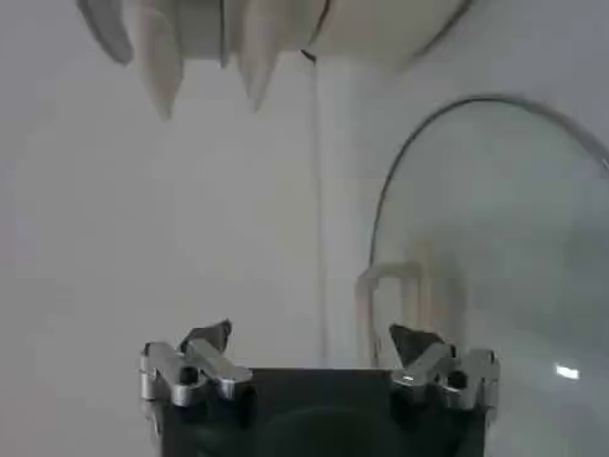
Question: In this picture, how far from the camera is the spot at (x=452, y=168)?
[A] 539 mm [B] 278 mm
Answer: B

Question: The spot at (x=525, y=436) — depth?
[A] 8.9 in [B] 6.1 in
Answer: A

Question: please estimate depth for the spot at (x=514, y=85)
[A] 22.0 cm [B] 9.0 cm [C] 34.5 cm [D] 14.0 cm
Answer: A

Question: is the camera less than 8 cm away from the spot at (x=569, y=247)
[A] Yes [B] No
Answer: B

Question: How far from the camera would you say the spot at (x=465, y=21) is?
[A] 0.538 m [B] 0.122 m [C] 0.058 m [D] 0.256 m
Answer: D

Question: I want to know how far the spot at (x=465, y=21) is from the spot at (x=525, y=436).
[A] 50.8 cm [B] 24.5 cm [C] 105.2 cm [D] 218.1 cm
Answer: B

